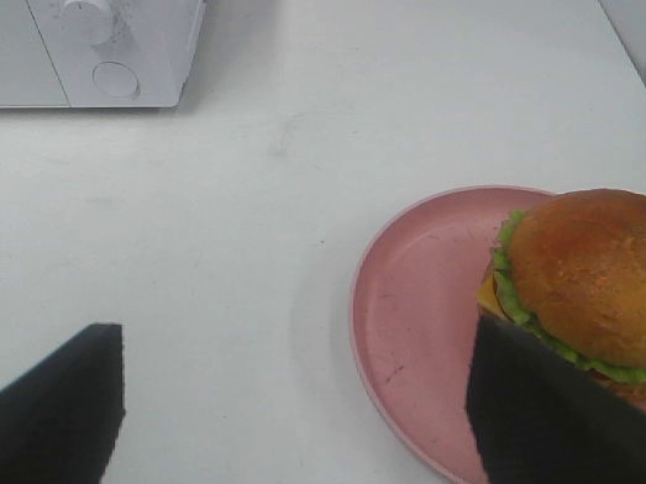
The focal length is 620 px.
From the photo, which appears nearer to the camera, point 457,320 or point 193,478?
point 193,478

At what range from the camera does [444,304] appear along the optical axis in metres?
0.41

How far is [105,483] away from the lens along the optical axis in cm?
34.9

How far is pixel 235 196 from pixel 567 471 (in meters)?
0.40

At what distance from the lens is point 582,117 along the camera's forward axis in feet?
1.73

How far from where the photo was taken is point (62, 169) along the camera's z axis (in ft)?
1.62

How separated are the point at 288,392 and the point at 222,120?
0.839ft

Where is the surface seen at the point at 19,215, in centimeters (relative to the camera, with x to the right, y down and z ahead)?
(-23.2, -2.0, 46.5)

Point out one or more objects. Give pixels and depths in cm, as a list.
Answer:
- burger (600,274): 31.7 cm

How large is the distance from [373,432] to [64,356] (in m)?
0.29

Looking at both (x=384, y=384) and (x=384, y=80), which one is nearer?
(x=384, y=384)

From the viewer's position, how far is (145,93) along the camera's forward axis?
502 millimetres

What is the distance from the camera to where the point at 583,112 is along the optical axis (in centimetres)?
53.1

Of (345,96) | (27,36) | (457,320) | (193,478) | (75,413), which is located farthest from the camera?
(345,96)

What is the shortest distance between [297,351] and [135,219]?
16.7 cm

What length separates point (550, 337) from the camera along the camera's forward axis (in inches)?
13.28

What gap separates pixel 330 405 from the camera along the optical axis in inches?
14.66

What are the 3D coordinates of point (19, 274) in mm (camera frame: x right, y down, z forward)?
(-215, 23, 432)
